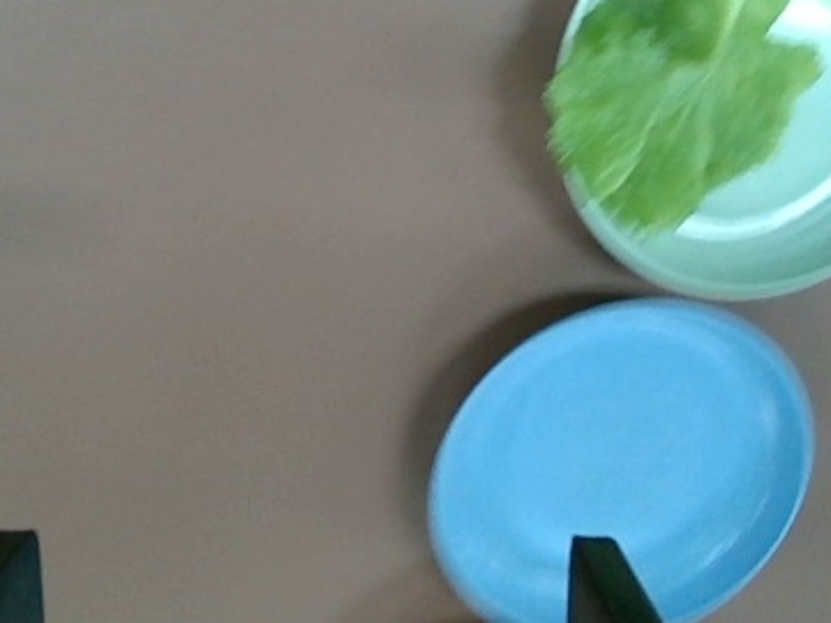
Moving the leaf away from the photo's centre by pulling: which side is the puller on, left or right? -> Right
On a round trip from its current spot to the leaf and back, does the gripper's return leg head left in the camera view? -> Yes
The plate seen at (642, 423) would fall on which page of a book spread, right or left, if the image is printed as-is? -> Right
